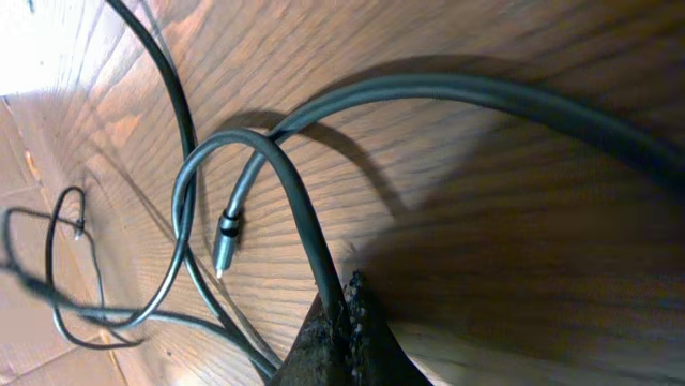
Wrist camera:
whats closer to the camera the surface at (156,23) or the surface at (71,61)
The surface at (156,23)
When you look at this photo, can you tell me which of the two, the surface at (103,108) or the surface at (308,228), is positioned farther away from the camera that took it?
The surface at (103,108)
The surface at (195,134) is how far from the camera?
139 mm
What distance separates the surface at (361,227) from the camera?
86 mm
So how far away from us is the surface at (184,108) in this picture?
135 mm
